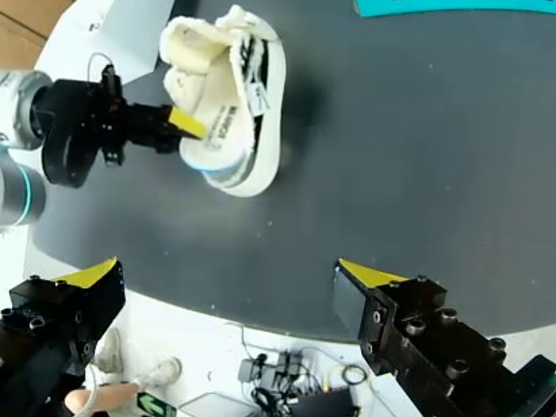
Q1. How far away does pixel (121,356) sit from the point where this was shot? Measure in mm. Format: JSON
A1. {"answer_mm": 1262}

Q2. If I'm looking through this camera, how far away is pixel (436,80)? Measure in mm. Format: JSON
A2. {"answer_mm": 259}

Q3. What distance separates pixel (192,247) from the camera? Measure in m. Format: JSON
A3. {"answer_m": 0.337}

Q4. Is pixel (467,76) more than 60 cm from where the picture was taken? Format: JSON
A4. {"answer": false}

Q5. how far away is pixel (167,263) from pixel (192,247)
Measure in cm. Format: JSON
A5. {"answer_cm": 4.7}

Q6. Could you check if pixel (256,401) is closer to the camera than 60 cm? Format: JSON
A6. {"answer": false}

